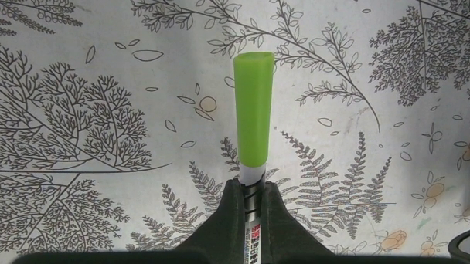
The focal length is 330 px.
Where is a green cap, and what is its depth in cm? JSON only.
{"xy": [253, 62], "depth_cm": 9.6}
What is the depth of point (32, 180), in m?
0.143
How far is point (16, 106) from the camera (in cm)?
12.7
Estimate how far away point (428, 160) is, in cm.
19.6
